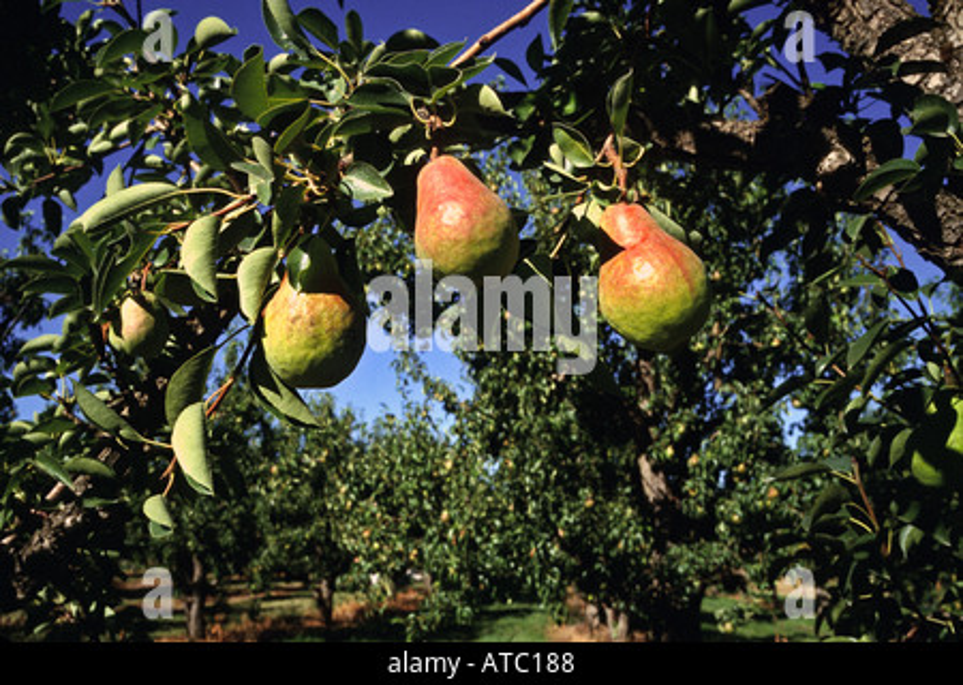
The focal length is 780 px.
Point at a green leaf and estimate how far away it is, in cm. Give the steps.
Position in the image: (125, 204)
Edge pixels: (71, 225), (176, 187)
Span in the image = √((176 - 71)² + (225 - 187)²) = 112 px
Real span ≈ 6.9 cm
Depth = focal length · real span / span in the image = 780 · 6.9 / 112 = 48.1 cm
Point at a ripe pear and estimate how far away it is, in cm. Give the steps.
Position in the image: (651, 281)
Edge pixels: (619, 204), (675, 347)
Span in the image = √((675 - 619)² + (347 - 204)²) = 154 px
Real span ≈ 9.4 cm
Depth = focal length · real span / span in the image = 780 · 9.4 / 154 = 47.6 cm
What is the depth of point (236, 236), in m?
0.478
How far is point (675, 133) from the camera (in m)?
0.689
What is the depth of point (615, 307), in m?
0.484
